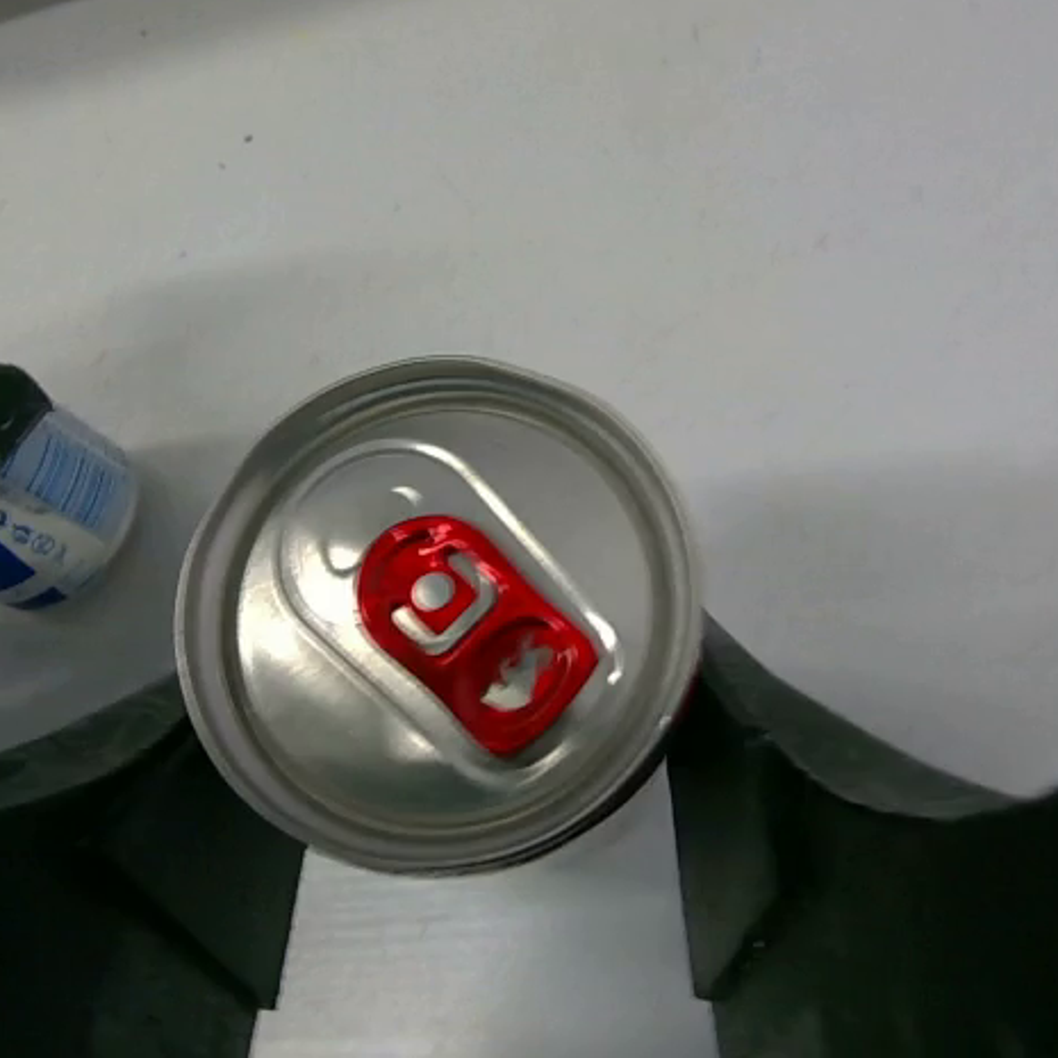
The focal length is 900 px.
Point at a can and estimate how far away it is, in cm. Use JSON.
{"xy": [440, 608], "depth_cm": 9.0}
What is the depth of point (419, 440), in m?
0.10
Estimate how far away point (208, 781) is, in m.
0.09
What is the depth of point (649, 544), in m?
0.09
